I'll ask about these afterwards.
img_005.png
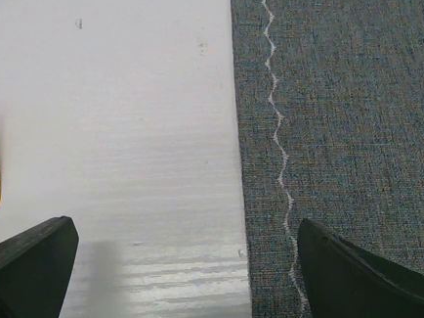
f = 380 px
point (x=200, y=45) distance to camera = 22.2 centimetres
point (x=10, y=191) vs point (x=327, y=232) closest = point (x=327, y=232)
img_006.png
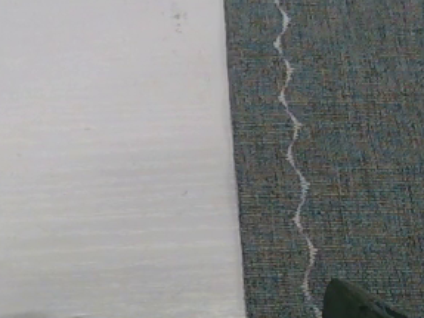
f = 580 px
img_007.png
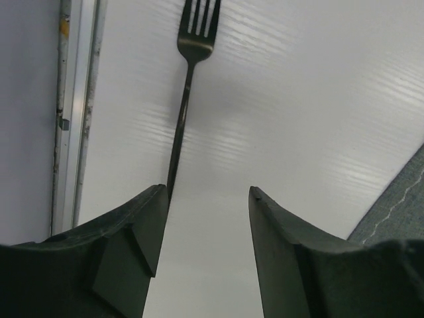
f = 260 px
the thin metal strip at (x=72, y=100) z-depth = 22.1 centimetres
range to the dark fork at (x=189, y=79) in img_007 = 19.3 centimetres
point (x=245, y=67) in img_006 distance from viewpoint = 22.1 centimetres
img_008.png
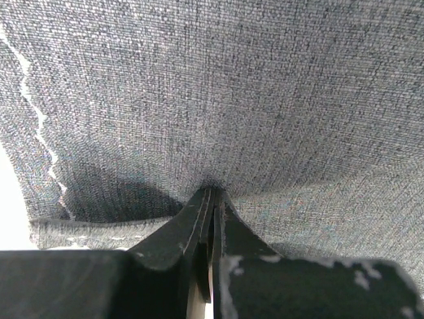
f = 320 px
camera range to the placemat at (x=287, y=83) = 10.4 centimetres
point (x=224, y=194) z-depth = 13.2 centimetres
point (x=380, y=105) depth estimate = 10.8 centimetres
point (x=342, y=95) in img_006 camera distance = 21.7 centimetres
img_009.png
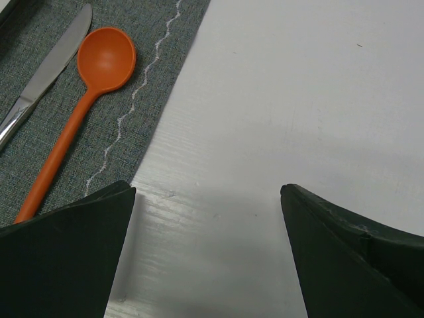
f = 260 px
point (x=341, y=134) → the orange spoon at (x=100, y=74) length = 17.9 centimetres
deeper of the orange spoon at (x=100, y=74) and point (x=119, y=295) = the orange spoon at (x=100, y=74)
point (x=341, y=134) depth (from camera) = 19.1 centimetres
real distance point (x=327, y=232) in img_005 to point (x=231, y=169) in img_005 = 7.6 centimetres
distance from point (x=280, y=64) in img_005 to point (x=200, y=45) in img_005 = 4.6 centimetres
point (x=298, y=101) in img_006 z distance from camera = 21.5 centimetres
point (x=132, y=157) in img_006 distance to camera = 20.5 centimetres
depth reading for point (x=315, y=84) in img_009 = 20.2 centimetres
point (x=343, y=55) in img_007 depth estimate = 19.5 centimetres
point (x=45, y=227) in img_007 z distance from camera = 29.4 centimetres
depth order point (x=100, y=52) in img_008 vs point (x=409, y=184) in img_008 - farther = point (x=409, y=184) in img_008
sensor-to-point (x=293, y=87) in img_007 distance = 20.5 centimetres
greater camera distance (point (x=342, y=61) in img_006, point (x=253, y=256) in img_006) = point (x=342, y=61) in img_006
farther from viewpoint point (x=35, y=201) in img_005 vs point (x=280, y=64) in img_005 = point (x=280, y=64) in img_005
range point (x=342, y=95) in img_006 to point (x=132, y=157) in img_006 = 7.9 centimetres
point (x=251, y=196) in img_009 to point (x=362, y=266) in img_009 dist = 10.1 centimetres
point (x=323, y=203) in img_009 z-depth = 11.0 centimetres
